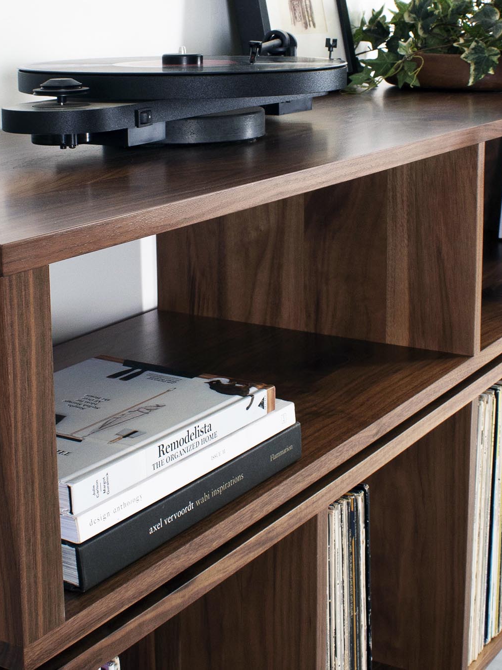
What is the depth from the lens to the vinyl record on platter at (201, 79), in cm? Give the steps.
Opposite edges: (17, 81), (347, 75)
Physical span across the line of sight ~ 33.7 cm
Span in pixels = sqrt((347 - 17)**2 + (81 - 75)**2) = 330 px
Focal length ~ 1010 px
Distance from the camera = focal length * physical span / span in pixels = 1010 * 33.7 / 330 = 103.1 cm
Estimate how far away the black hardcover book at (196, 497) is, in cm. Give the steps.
Opposite edges: (63, 572), (300, 450)
Physical span across the line of sight ~ 21.7 cm
Span in pixels = sqrt((300 - 63)**2 + (572 - 450)**2) = 267 px
Distance from the camera = focal length * physical span / span in pixels = 1010 * 21.7 / 267 = 82.1 cm
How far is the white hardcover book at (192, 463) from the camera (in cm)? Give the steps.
Opposite edges: (61, 533), (295, 410)
Physical span across the line of sight ~ 21.3 cm
Span in pixels = sqrt((295 - 61)**2 + (533 - 410)**2) = 264 px
Distance from the camera = focal length * physical span / span in pixels = 1010 * 21.3 / 264 = 81.5 cm
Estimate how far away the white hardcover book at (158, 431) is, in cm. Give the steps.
Opposite edges: (60, 511), (272, 397)
Physical span across the line of sight ~ 20.9 cm
Span in pixels = sqrt((272 - 60)**2 + (511 - 397)**2) = 241 px
Distance from the camera = focal length * physical span / span in pixels = 1010 * 20.9 / 241 = 87.6 cm
